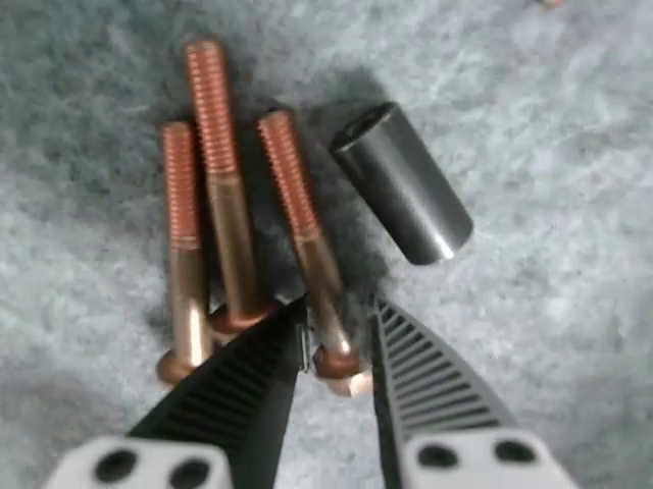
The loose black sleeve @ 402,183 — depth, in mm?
roughly 99 mm

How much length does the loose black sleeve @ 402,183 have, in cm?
roughly 3.9 cm

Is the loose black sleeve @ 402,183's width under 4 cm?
yes

